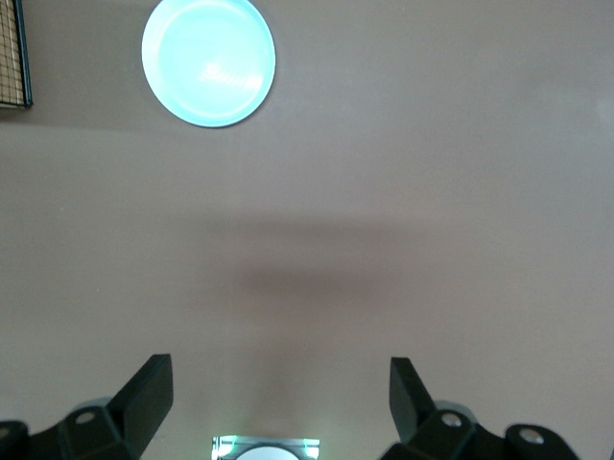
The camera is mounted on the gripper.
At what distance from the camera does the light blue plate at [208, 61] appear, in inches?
Roughly 20.9 in.

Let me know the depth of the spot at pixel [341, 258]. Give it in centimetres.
Roughly 60.9 cm.

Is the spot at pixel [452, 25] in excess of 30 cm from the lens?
Yes.

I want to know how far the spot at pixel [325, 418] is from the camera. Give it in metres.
Roughly 0.676 m.

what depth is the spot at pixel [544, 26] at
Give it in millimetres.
Roughly 539 mm.

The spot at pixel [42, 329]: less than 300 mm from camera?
No.

